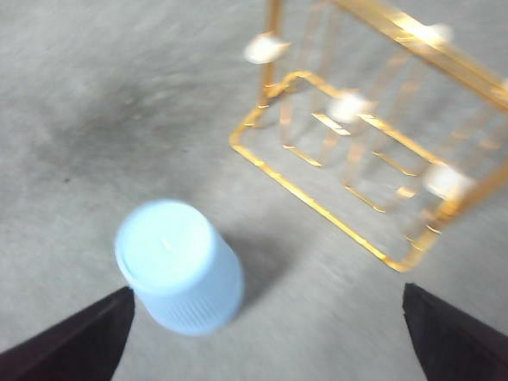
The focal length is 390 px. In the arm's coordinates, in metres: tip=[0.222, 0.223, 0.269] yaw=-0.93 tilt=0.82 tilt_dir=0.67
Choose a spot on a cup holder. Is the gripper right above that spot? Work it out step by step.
Cup holder: at (348, 106)
Going straight down, the gripper lands at: (274, 360)
Offset right in the picture ≈ 0.053 m
Offset up in the picture ≈ 0.154 m
Picture right, in the arm's axes = (cos(yaw), sin(yaw)) = (cos(-0.93), sin(-0.93)) = (0.598, -0.802)
Picture up, in the arm's axes = (-sin(yaw), cos(yaw)) = (0.802, 0.598)
Move = offset right × picture right + offset up × picture up = 0.053 × (0.598, -0.802) + 0.154 × (0.802, 0.598) = (0.155, 0.050) m
New position = tip + move = (0.222, 0.223) + (0.155, 0.050) = (0.377, 0.273) m
Length of the move = √(0.155² + 0.050²) = 0.163 m
Lined up (within 0.02 m)? 0.163 ≥ 0.02, so no
